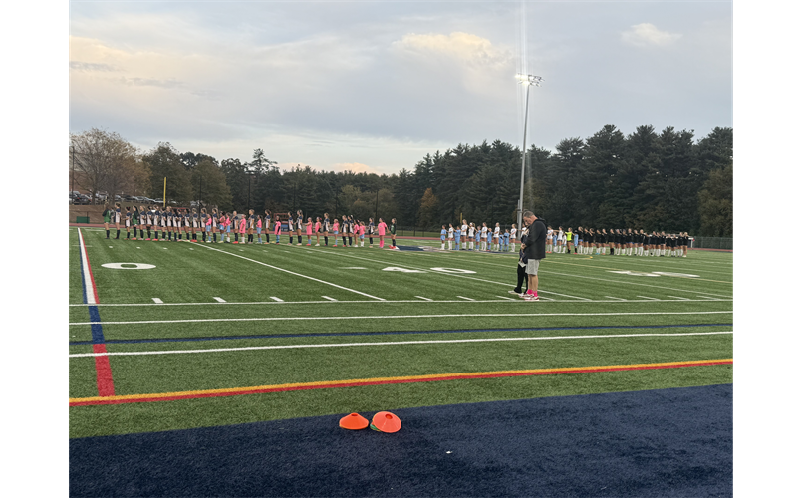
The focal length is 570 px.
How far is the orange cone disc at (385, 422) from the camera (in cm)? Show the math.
Opposite edges: (370, 423), (401, 423)
Physical size ≈ 21.9 cm
Size in pixels = 401 − 370 = 31 px
Distance from the camera = focal length × physical size ÷ size in pixels = 570 × 21.9 ÷ 31 = 402.7 cm
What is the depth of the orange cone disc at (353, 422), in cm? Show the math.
Opposite edges: (339, 422), (368, 422)
Physical size ≈ 21.2 cm
Size in pixels = 368 − 339 = 29 px
Distance from the camera = focal length × physical size ÷ size in pixels = 570 × 21.2 ÷ 29 = 416.7 cm
